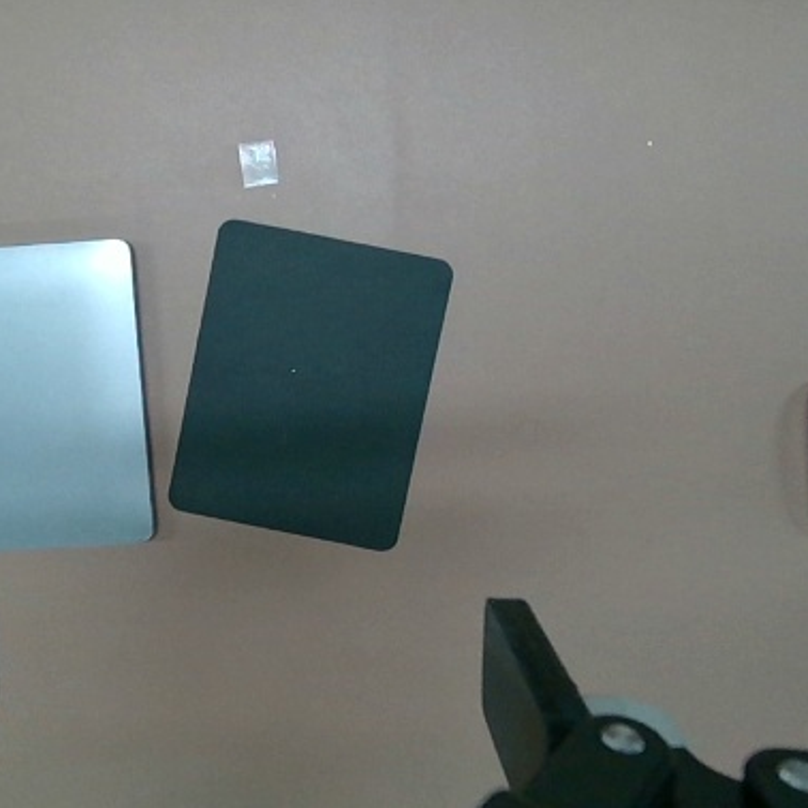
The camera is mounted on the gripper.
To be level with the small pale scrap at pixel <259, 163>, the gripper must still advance 41.1 centimetres.
